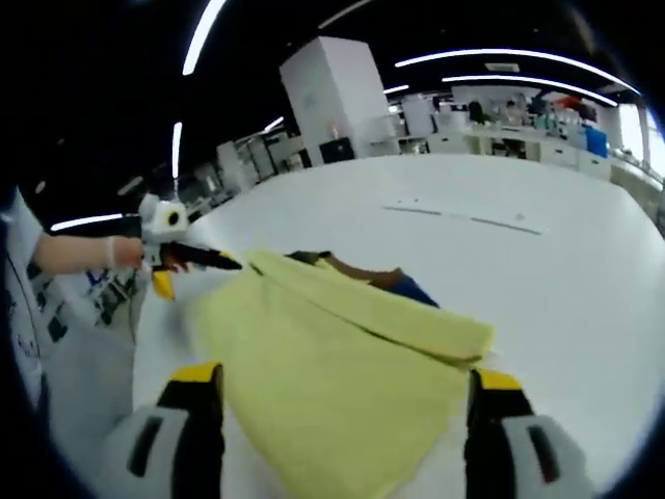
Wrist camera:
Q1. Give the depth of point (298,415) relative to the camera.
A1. about 13.2 cm

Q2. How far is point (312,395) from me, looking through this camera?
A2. about 14.4 cm

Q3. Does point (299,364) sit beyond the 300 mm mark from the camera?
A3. no

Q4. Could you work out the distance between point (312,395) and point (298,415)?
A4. about 1.9 cm

